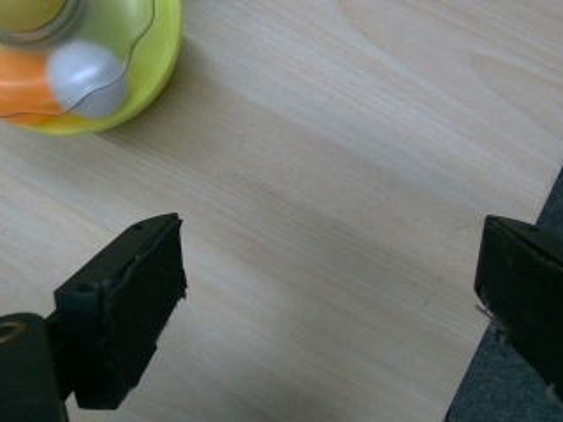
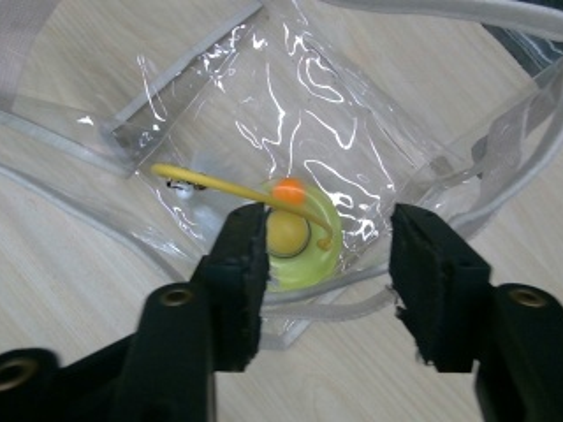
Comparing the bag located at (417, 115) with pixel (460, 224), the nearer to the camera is pixel (460, 224).
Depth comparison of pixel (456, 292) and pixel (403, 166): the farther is pixel (403, 166).
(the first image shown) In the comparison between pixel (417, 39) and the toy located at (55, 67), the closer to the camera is the toy located at (55, 67).
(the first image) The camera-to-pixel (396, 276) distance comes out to 163 mm.
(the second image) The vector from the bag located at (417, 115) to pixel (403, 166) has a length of 51 mm.
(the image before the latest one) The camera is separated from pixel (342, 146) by 171 mm.
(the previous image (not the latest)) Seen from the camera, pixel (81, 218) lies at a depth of 175 mm.
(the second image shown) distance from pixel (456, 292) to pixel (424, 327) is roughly 13 mm
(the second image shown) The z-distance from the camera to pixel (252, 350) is 83 mm.
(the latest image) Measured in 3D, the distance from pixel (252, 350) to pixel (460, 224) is 74 mm.
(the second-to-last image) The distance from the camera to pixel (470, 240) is 163 mm.
